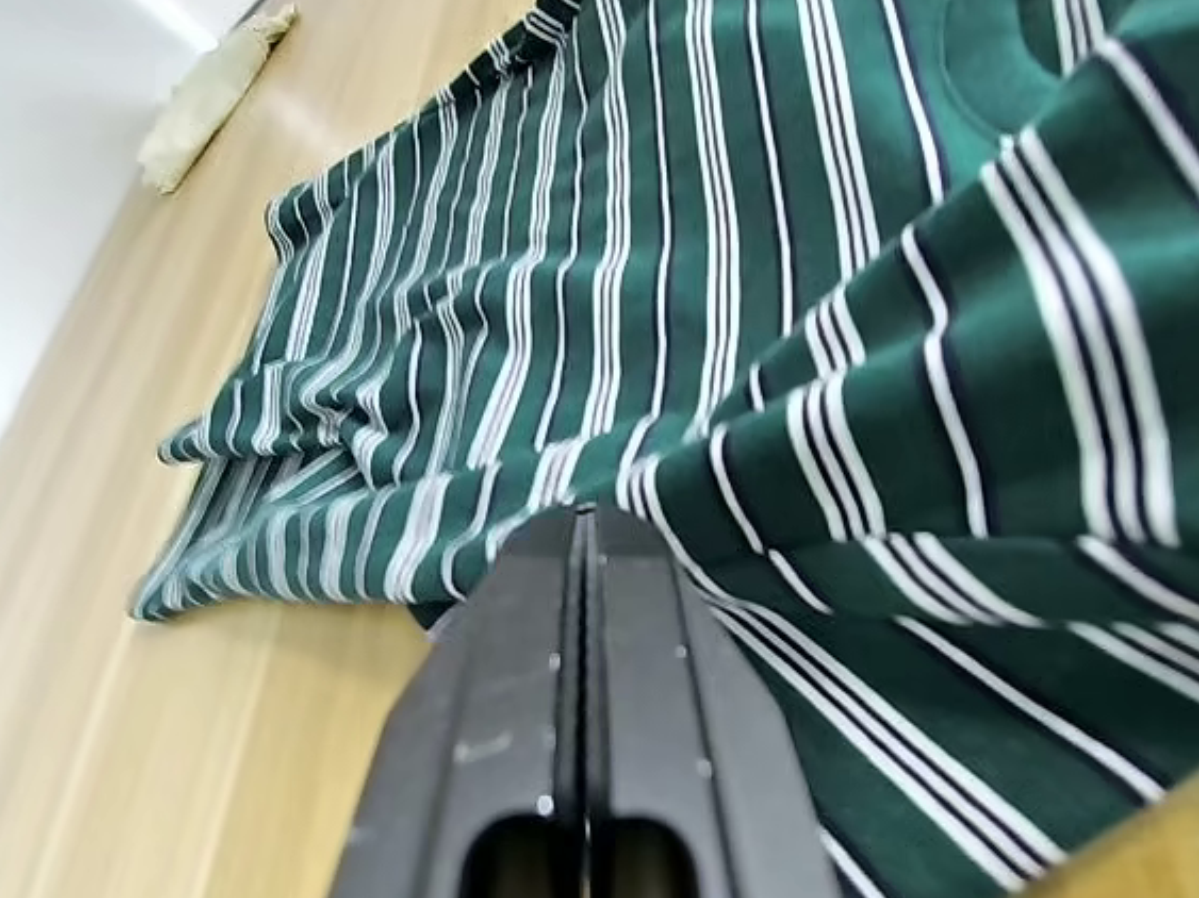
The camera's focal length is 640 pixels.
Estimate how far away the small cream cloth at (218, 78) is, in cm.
63.1
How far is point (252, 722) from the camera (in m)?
0.22
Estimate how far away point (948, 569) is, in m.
0.10
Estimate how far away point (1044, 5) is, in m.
0.15
